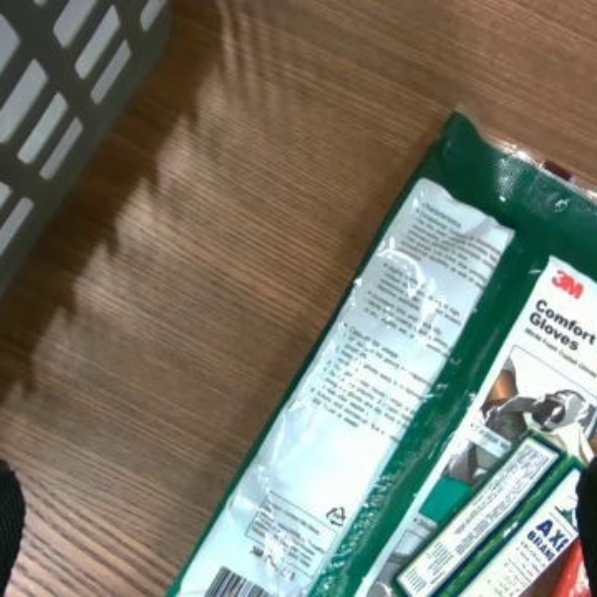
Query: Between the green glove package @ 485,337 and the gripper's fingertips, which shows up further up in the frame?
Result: The green glove package @ 485,337
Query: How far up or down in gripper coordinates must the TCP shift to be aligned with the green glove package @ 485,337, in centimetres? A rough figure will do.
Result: Down: 5 cm
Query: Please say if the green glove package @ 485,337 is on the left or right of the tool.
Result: Right
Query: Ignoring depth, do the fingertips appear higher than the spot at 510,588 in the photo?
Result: Yes
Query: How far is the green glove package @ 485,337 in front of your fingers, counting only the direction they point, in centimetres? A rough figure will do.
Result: 14 cm
